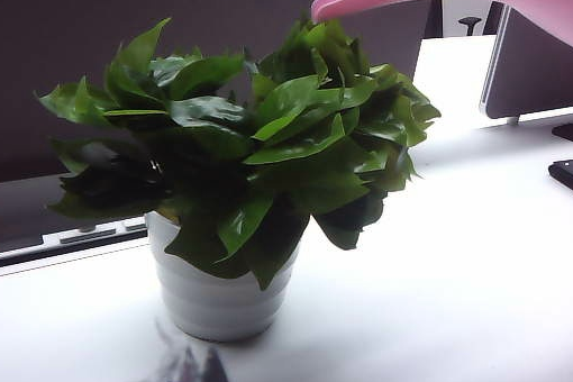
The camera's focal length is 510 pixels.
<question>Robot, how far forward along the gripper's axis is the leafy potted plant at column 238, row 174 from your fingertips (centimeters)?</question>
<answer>Looks like 21.5 cm.</answer>
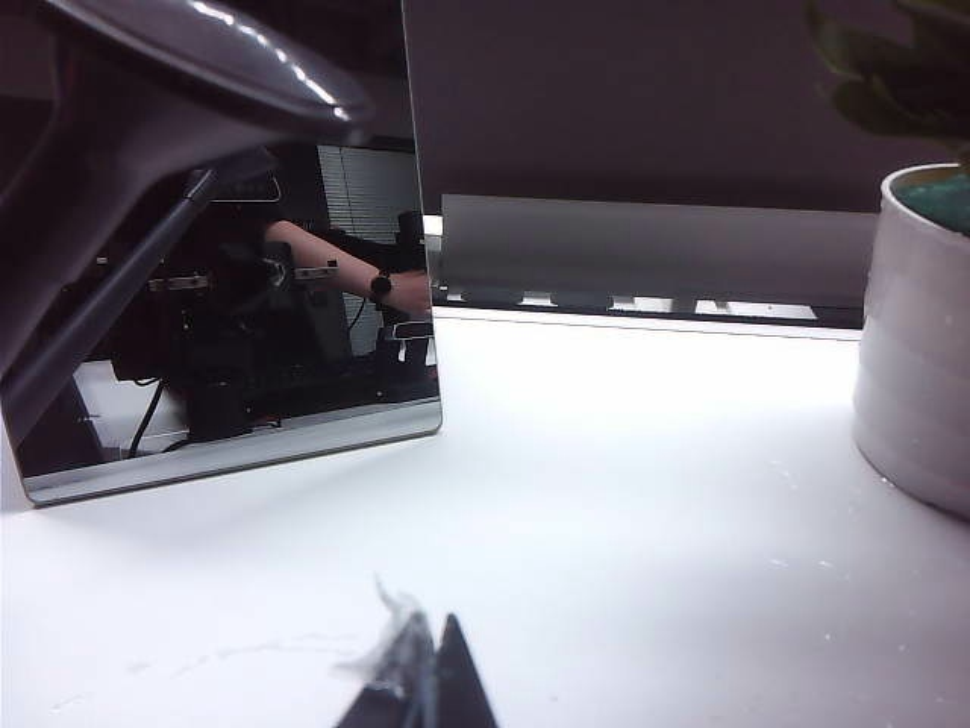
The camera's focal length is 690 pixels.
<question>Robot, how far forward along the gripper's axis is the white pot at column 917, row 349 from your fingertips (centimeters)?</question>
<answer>Looks like 20.8 cm.</answer>
